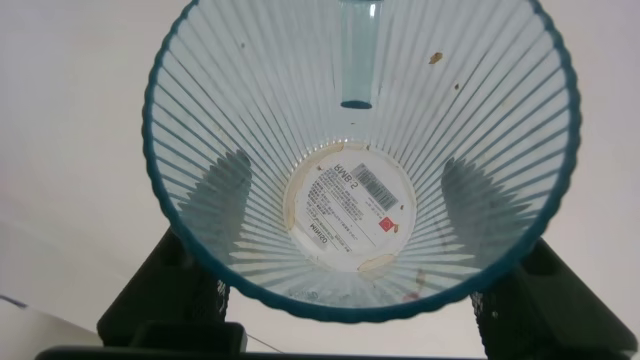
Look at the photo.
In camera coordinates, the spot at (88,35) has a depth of 13 in.
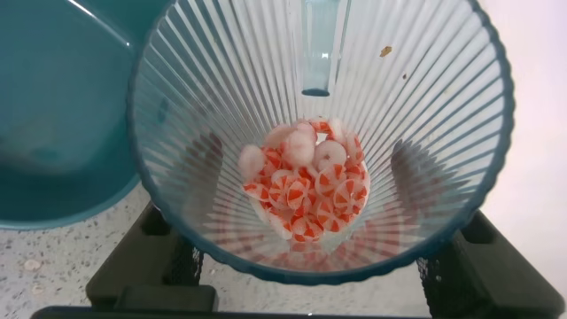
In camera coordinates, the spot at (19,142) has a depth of 8 in.
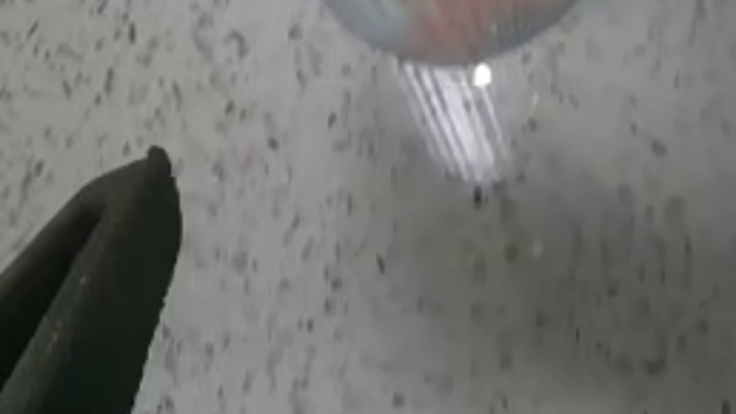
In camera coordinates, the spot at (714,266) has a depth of 7 in.
